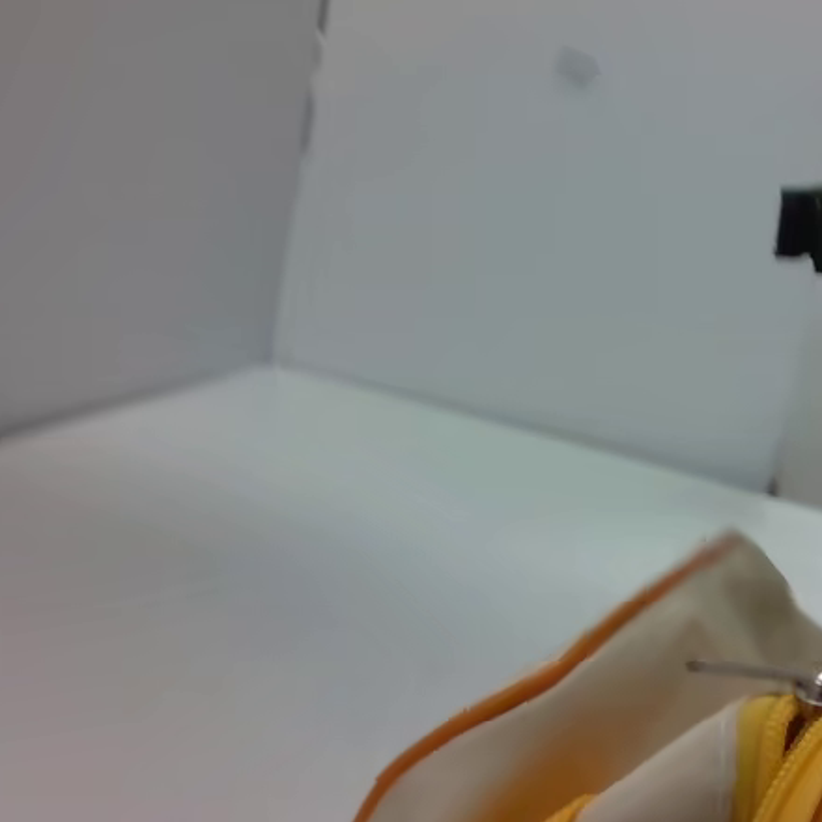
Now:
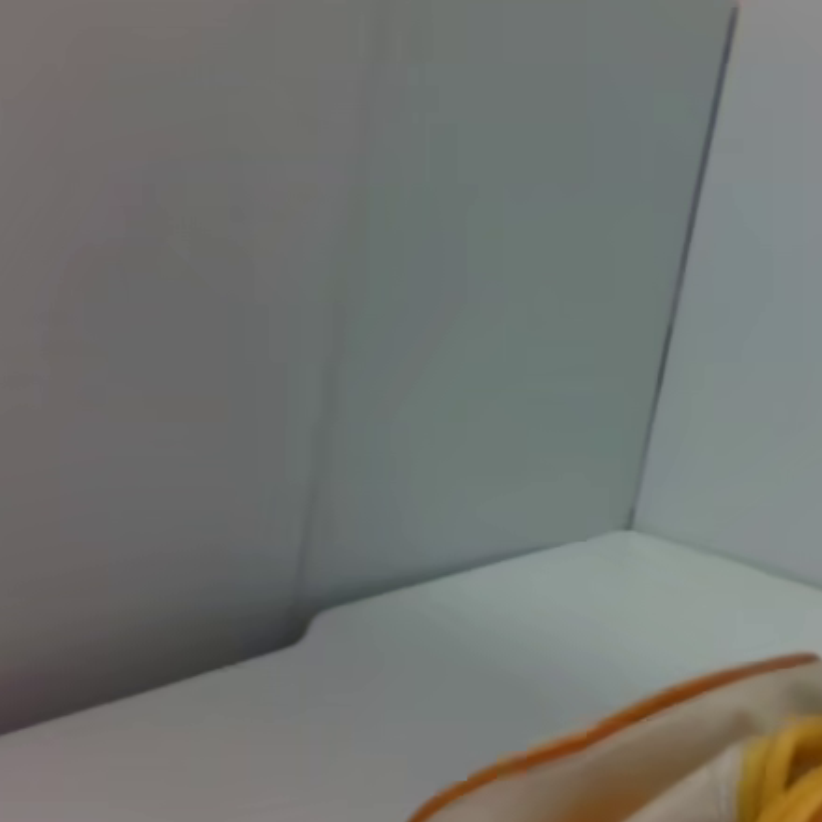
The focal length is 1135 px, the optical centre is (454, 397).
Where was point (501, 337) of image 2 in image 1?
[108, 160]
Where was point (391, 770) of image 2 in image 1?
out of view
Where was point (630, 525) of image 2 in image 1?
[271, 357]
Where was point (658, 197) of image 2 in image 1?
[283, 10]
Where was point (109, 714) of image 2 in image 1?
out of view
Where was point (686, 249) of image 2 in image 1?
[317, 70]
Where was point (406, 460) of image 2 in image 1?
[0, 299]
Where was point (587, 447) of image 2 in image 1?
[220, 281]
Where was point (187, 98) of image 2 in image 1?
out of view
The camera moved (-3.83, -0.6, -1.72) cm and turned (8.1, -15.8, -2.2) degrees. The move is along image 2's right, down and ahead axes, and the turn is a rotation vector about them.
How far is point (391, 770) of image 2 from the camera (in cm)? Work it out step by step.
Match in image 1: out of view, so can't triangulate
Estimated depth ≈ 48.3 cm
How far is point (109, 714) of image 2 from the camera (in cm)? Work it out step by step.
Match in image 1: out of view, so can't triangulate
Estimated depth ≈ 49.1 cm
